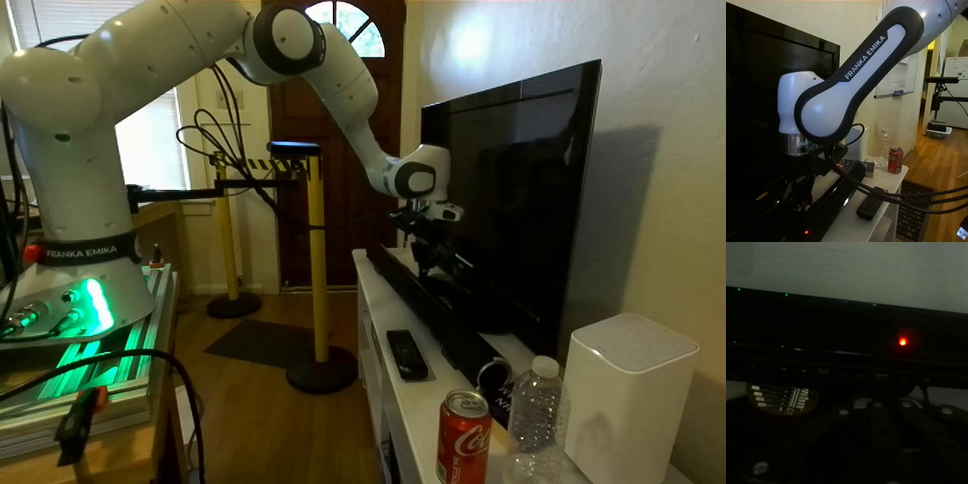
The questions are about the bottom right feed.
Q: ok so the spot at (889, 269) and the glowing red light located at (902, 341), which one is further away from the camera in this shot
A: The spot at (889, 269)
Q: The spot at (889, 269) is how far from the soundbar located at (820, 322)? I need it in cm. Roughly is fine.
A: 10 cm
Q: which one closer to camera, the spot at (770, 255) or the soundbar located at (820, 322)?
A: The soundbar located at (820, 322)
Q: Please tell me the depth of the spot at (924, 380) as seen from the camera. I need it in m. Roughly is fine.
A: 0.16 m
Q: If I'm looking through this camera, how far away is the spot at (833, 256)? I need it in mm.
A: 215 mm
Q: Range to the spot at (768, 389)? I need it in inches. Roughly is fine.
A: 9 in
